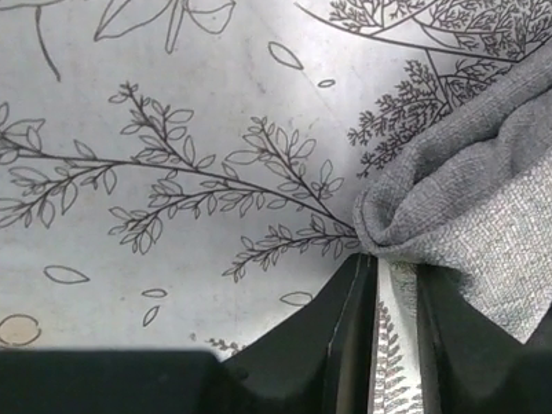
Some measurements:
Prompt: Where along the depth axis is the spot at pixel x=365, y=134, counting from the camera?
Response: about 13.8 centimeters

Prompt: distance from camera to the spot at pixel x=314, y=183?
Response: about 13.9 centimeters

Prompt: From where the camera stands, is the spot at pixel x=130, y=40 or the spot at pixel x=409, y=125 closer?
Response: the spot at pixel x=130, y=40

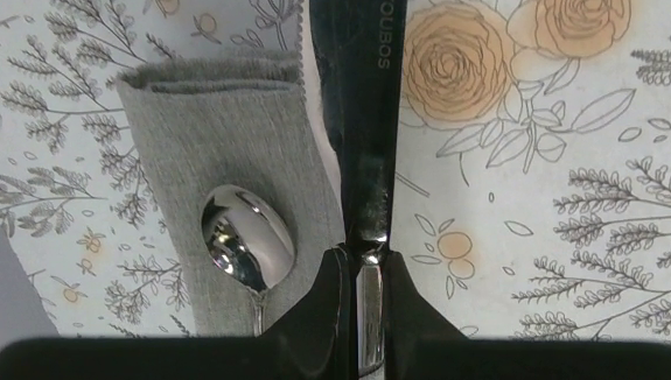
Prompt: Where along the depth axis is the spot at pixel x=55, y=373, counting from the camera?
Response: about 3.4 centimeters

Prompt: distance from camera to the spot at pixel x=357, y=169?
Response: about 12.4 centimeters

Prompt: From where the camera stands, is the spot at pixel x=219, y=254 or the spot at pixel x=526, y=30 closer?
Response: the spot at pixel x=526, y=30

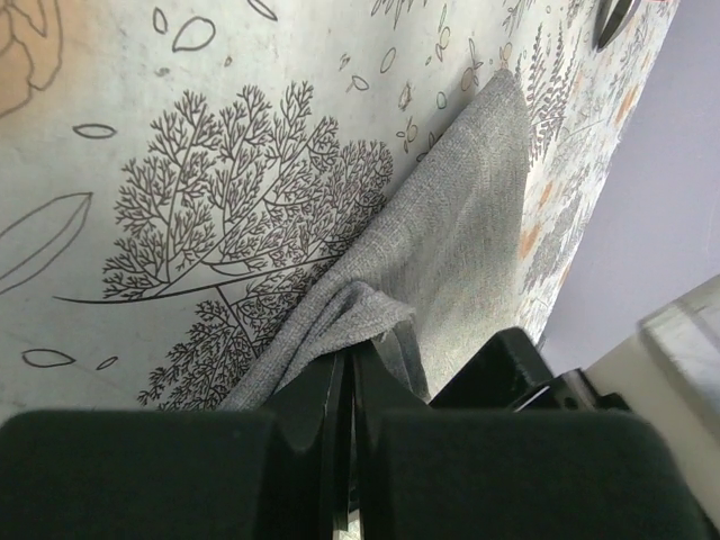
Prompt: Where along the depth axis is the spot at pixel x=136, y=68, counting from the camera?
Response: about 7.1 centimeters

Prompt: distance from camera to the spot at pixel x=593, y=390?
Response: about 14.8 centimeters

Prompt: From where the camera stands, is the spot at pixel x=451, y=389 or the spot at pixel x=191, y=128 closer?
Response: the spot at pixel x=191, y=128

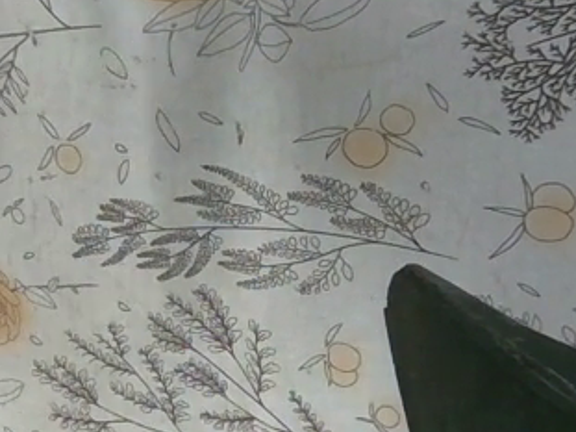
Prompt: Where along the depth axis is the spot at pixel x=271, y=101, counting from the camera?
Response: about 21.4 centimeters

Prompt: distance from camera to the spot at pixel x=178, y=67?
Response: about 21.8 centimeters

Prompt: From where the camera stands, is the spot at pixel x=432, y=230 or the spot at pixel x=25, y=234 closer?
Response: the spot at pixel x=432, y=230

